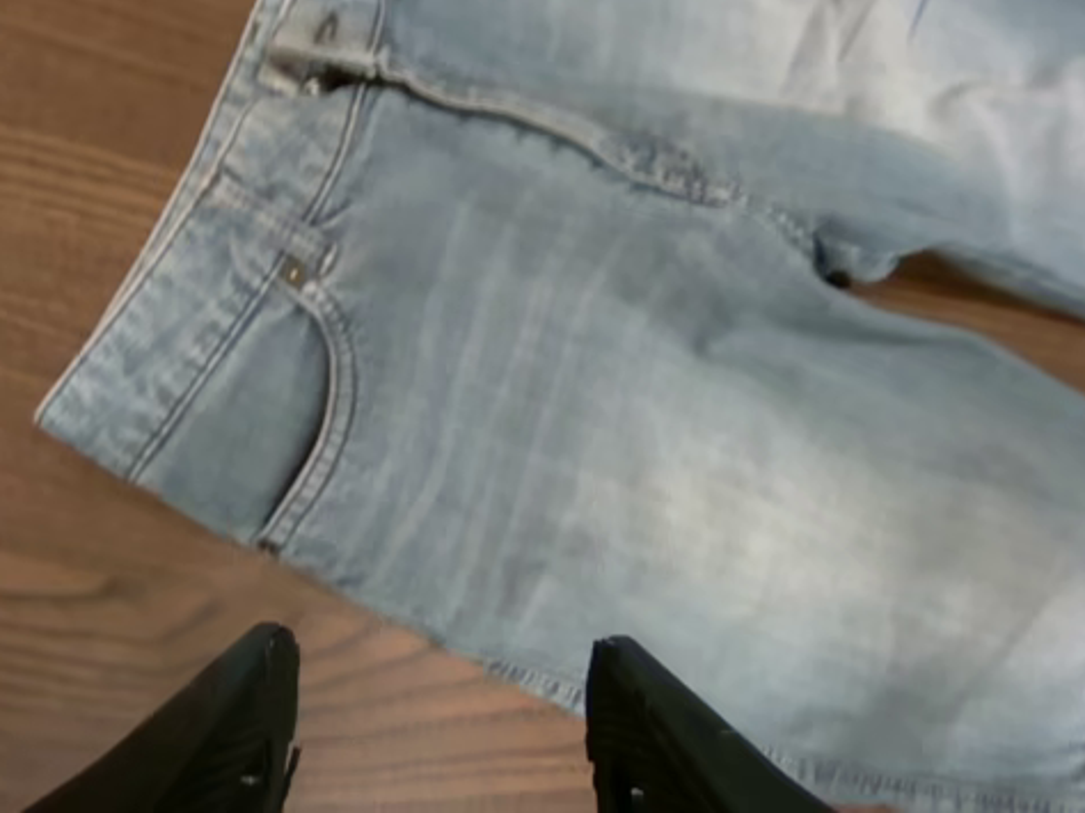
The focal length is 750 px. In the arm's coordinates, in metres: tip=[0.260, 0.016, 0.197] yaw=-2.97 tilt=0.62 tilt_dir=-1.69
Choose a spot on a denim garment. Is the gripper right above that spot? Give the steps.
Denim garment: at (479, 362)
Going straight down, the gripper lands at: (339, 551)
Gap right in the image ≈ 0.056 m
Gap up in the image ≈ 0.079 m
Image right, in the arm's axes = (cos(yaw), sin(yaw)) = (cos(-2.97), sin(-2.97)) = (-0.985, -0.171)
Image up, in the arm's axes = (-sin(yaw), cos(yaw)) = (0.171, -0.985)
Move = gap right × image right + gap up × image up = 0.056 × (-0.985, -0.171) + 0.079 × (0.171, -0.985) = (-0.042, -0.087) m
Target = tip + move = (0.260, 0.016) + (-0.042, -0.087) = (0.218, -0.071) m
Length of the move = √((-0.042)² + (-0.087)²) = 0.097 m
Lined up (within 0.02 m)? 0.097 ≥ 0.02, so no
